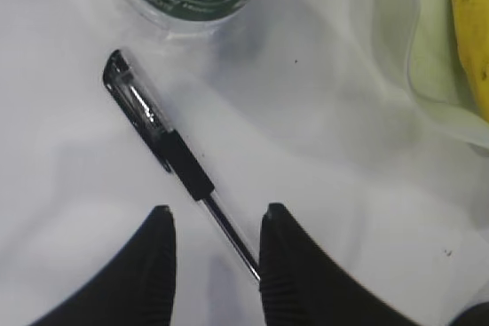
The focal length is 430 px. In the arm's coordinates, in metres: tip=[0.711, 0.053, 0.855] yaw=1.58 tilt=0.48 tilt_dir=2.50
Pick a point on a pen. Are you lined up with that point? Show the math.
Pen: pixel (168, 149)
Spot straight below the gripper: (166, 179)
Gap right in the image ≈ 0.000 m
Gap up in the image ≈ 0.013 m
Image right, in the arm's axes = (cos(yaw), sin(yaw)) = (cos(1.58), sin(1.58)) = (-0.009, 1.000)
Image up, in the arm's axes = (-sin(yaw), cos(yaw)) = (-1.000, -0.009)
Move = gap right · image right + gap up · image up = 0.000 · (-0.009, 1.000) + 0.013 · (-1.000, -0.009) = (-0.013, 0.000) m
New position = tip + move = (0.711, 0.053) + (-0.013, 0.000) = (0.698, 0.053) m
Length of the move = √((-0.013)² + 0.000²) = 0.013 m
Lined up (within 0.02 m)? 0.013 < 0.02, so yes
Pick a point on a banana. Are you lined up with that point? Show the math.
Banana: pixel (479, 27)
Spot straight below the gripper: (166, 179)
Gap right in the image ≈ 0.143 m
Gap up in the image ≈ 0.067 m
Image right, in the arm's axes = (cos(yaw), sin(yaw)) = (cos(1.58), sin(1.58)) = (-0.009, 1.000)
Image up, in the arm's axes = (-sin(yaw), cos(yaw)) = (-1.000, -0.009)
Move = gap right · image right + gap up · image up = 0.143 · (-0.009, 1.000) + 0.067 · (-1.000, -0.009) = (-0.068, 0.142) m
New position = tip + move = (0.711, 0.053) + (-0.068, 0.142) = (0.643, 0.195) m
Length of the move = √((-0.068)² + 0.142²) = 0.157 m
Lined up (within 0.02 m)? 0.157 ≥ 0.02, so no
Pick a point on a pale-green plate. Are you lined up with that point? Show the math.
Pale-green plate: pixel (418, 54)
Spot straight below the gripper: (166, 179)
Gap right in the image ≈ 0.132 m
Gap up in the image ≈ 0.057 m
Image right, in the arm's axes = (cos(yaw), sin(yaw)) = (cos(1.58), sin(1.58)) = (-0.009, 1.000)
Image up, in the arm's axes = (-sin(yaw), cos(yaw)) = (-1.000, -0.009)
Move = gap right · image right + gap up · image up = 0.132 · (-0.009, 1.000) + 0.057 · (-1.000, -0.009) = (-0.058, 0.131) m
New position = tip + move = (0.711, 0.053) + (-0.058, 0.131) = (0.653, 0.184) m
Length of the move = √((-0.058)² + 0.131²) = 0.143 m
Lined up (within 0.02 m)? 0.143 ≥ 0.02, so no
